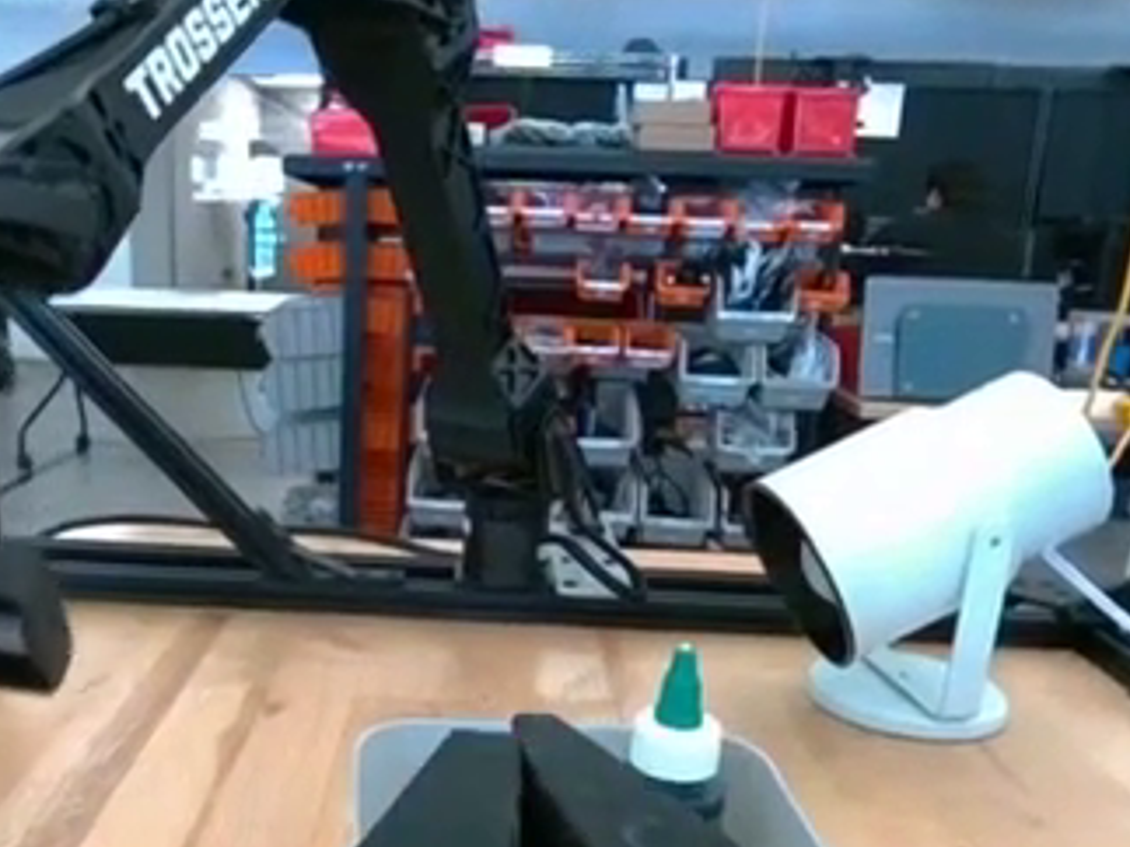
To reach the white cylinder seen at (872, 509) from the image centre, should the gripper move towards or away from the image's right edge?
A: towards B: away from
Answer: A
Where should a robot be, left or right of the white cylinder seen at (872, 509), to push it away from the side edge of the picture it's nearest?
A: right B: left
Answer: A
